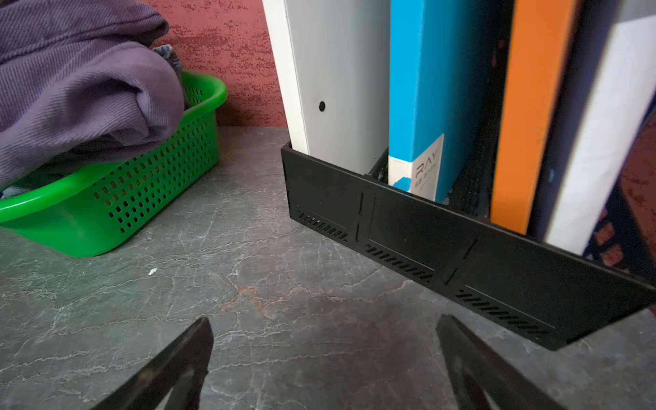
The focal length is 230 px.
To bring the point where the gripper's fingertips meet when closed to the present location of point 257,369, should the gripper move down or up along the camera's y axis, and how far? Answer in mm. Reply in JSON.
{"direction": "down", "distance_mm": 66}

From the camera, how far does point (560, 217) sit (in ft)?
0.429

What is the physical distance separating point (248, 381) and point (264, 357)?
0.055ft

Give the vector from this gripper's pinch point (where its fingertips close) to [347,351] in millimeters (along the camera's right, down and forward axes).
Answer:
(18, 58, 84)

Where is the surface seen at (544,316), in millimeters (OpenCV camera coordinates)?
(157, 75, 163)

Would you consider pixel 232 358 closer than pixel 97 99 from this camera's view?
No

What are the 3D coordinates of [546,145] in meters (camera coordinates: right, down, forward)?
(0.129, -0.031, 0.133)

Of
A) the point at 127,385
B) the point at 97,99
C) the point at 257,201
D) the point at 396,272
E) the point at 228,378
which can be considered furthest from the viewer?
the point at 257,201

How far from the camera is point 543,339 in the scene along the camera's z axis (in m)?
0.175

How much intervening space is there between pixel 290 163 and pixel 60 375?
0.751 ft

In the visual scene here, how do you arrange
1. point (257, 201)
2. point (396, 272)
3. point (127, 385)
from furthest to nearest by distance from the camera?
point (257, 201)
point (396, 272)
point (127, 385)

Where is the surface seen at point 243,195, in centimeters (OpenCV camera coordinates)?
(-10.8, -0.9, 30.9)

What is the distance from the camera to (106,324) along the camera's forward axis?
195 millimetres

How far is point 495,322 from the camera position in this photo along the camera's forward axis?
190mm

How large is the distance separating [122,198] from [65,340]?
0.116m

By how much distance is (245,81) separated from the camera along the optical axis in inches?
15.42

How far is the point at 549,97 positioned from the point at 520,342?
6.82 inches

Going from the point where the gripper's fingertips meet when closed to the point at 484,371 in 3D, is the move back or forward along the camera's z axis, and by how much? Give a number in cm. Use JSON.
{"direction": "back", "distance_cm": 2.6}

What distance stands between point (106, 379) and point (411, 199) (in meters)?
0.255

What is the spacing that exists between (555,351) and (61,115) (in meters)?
0.363

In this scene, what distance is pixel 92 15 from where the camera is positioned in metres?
0.171

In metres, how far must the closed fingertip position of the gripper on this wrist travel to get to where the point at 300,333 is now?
0.108

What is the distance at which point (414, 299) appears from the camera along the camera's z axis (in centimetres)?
20.6

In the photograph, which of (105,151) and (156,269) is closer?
(105,151)

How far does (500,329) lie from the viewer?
188 mm

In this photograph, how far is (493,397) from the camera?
0.066 m

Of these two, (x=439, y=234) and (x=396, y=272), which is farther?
(x=396, y=272)
